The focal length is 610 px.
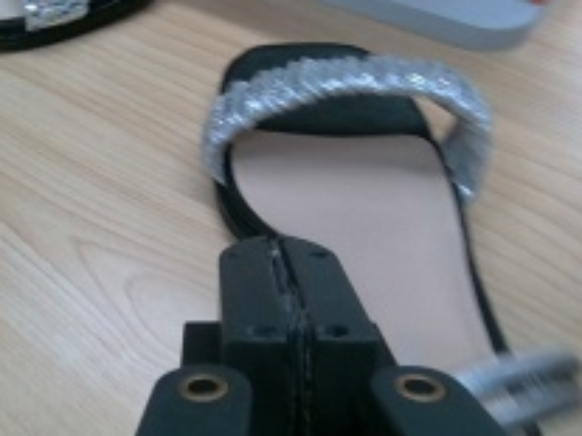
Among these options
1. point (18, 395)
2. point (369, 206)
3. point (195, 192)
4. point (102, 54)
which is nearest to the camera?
point (18, 395)

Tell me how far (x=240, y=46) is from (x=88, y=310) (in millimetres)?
159

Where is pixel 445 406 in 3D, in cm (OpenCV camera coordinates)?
(1.7, 2.1, 6.8)

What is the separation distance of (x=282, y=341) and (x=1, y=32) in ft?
0.934

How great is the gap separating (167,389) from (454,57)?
26.5cm

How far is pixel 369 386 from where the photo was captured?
72 millimetres

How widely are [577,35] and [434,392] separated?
285mm

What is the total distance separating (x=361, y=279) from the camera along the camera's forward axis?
0.200m

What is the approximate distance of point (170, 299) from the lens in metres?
0.210

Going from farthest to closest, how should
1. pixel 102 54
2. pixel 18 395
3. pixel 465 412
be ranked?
1. pixel 102 54
2. pixel 18 395
3. pixel 465 412

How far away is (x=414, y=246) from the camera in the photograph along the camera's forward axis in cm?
20.7

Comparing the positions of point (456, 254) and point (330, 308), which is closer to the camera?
point (330, 308)

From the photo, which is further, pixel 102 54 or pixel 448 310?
pixel 102 54

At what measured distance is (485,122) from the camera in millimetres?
212

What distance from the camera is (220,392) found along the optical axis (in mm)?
68

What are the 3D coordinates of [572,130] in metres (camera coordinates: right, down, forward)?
(0.114, -0.035, 0.267)

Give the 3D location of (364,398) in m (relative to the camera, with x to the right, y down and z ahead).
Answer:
(0.008, 0.021, 0.073)

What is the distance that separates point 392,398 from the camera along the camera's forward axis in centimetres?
6.9

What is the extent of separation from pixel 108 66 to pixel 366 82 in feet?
0.480

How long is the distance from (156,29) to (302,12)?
7.6cm

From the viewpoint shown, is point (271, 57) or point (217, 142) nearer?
point (217, 142)

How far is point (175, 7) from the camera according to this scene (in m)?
0.328

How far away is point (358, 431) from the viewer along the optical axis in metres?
0.075
